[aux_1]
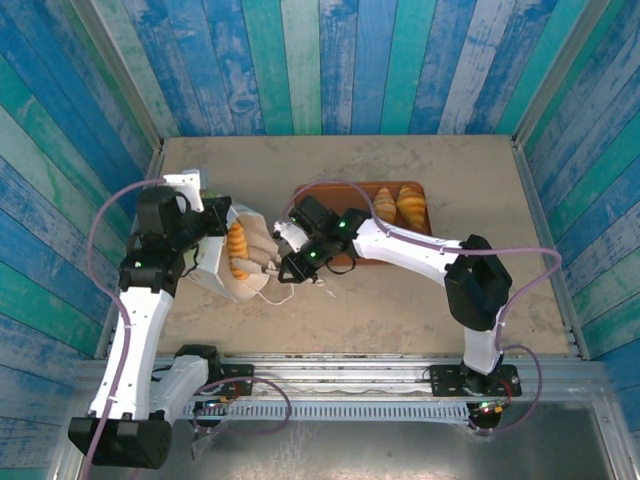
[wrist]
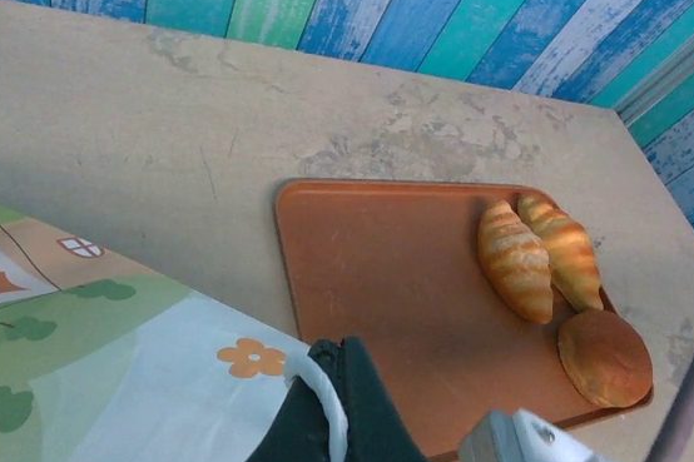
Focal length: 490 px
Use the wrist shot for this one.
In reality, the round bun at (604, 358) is 8.4 centimeters wide.
